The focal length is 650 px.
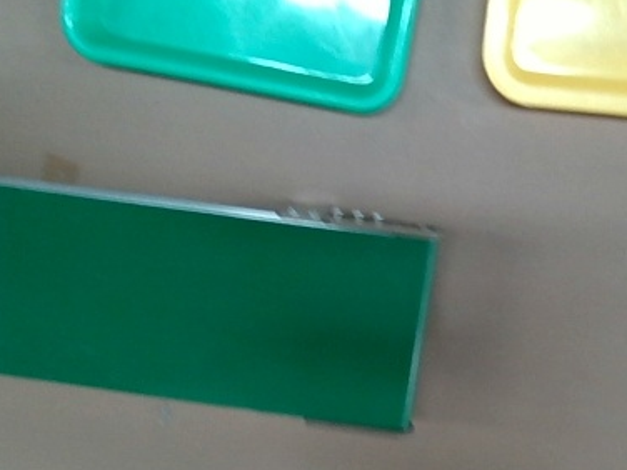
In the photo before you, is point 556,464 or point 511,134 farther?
point 556,464

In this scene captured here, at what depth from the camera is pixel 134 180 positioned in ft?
1.760

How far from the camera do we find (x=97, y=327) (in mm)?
489

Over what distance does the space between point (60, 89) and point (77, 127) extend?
31 mm

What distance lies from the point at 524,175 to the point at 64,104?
365mm

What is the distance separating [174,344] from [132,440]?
0.161 meters

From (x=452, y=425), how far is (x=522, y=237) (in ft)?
0.572

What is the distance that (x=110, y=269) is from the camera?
0.478 meters

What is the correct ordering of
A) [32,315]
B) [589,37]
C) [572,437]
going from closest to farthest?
[589,37], [32,315], [572,437]

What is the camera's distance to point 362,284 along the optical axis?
0.456 m

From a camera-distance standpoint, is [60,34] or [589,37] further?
[60,34]

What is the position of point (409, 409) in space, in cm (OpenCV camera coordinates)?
(7.2, 13.1, 47.6)

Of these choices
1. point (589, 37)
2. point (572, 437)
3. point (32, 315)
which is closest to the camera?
point (589, 37)

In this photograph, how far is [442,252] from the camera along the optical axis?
20.13 inches

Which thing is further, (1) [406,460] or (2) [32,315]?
(1) [406,460]

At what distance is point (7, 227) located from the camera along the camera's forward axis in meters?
0.483

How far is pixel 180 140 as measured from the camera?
1.720 ft

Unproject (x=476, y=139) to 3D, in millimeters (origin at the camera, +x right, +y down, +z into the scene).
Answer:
(125, -73, 491)

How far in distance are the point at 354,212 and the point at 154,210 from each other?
15.3 centimetres

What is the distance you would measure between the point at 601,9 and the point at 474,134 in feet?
0.409

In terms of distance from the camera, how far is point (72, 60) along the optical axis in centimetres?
52.4

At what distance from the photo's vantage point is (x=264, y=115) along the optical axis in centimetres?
51.1

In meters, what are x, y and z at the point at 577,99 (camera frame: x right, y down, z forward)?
(0.190, -0.098, 0.455)
